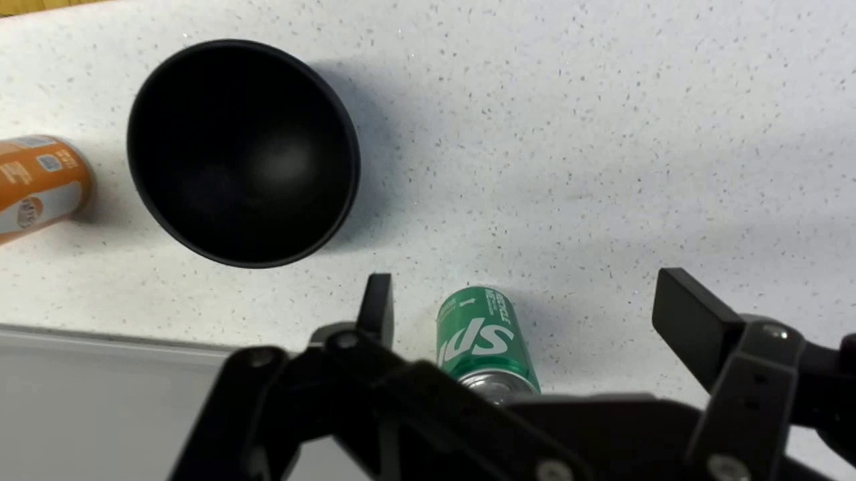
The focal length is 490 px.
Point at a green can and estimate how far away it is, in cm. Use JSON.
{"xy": [483, 355], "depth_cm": 26.3}
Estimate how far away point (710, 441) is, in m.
0.076
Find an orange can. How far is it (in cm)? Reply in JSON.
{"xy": [45, 176], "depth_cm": 28.6}
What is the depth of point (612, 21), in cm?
29.2
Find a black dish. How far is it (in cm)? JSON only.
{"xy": [245, 149], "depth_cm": 29.6}
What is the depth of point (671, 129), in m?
0.310
